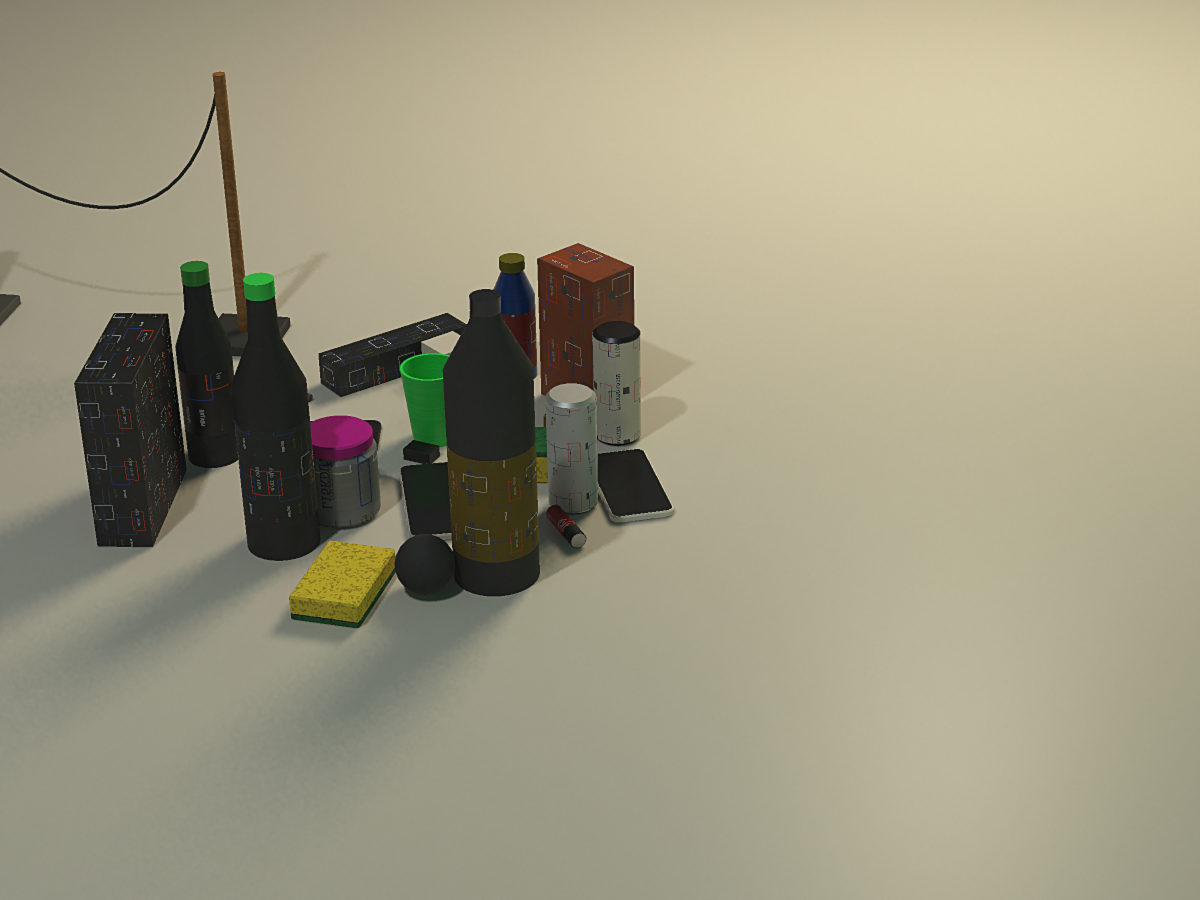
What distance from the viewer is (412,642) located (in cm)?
216.4

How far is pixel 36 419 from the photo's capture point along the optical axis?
2.58m

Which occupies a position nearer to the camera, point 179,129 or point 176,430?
point 176,430

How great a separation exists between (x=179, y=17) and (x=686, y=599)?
2.08 m

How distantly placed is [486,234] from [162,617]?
990mm

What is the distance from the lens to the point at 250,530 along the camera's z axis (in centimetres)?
229.9

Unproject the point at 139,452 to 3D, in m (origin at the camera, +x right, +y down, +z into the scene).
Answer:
(-0.469, 0.003, 2.274)

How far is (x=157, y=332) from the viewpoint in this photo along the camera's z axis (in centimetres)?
233.8

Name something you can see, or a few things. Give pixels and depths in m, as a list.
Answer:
- battery (566, 526): 2.320 m
- can (617, 382): 2.465 m

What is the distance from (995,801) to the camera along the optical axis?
193.3 centimetres

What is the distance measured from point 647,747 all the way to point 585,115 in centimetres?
163.7

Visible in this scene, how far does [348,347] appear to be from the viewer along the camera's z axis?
2.65m

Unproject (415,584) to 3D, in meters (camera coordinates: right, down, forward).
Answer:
(-0.183, 0.133, 2.210)

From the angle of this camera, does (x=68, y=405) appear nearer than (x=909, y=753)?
No

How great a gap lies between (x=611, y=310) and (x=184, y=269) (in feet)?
1.56

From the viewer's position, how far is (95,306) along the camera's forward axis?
285.5 centimetres

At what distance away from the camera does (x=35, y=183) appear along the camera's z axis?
10.597ft
